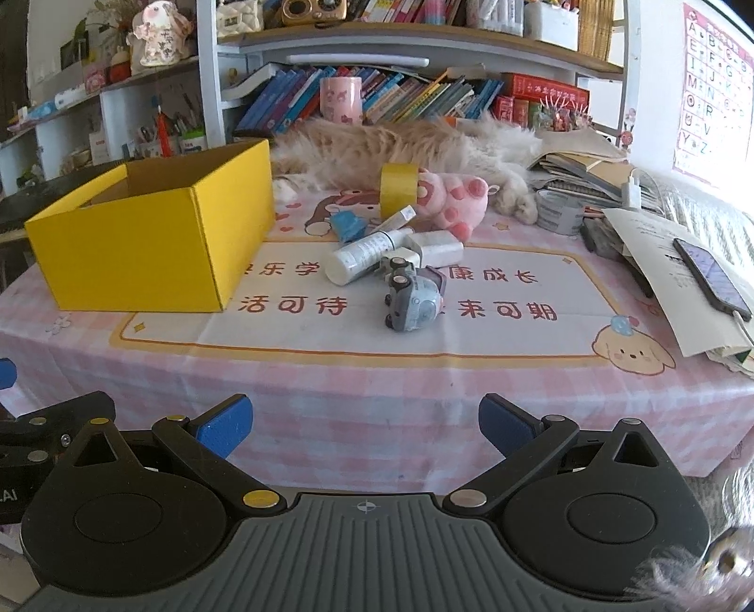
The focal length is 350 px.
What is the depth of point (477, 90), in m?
0.660
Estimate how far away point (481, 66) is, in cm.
65.1
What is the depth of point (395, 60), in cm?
60.6
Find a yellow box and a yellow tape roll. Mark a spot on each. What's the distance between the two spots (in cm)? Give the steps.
Yellow box: at (160, 234), depth ≈ 24.5 cm
Yellow tape roll: at (399, 181), depth ≈ 38.3 cm
Difference across the image ≈ 22.2 cm
Depth difference = 38.3 - 24.5 = 13.8 cm
Straight-line distance = sqrt(difference across the image^2 + depth difference^2) = sqrt(22.2^2 + 13.8^2) = 26.1 cm
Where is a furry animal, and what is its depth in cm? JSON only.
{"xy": [318, 156], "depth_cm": 53.9}
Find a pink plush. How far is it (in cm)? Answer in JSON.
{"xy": [454, 200], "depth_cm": 38.7}
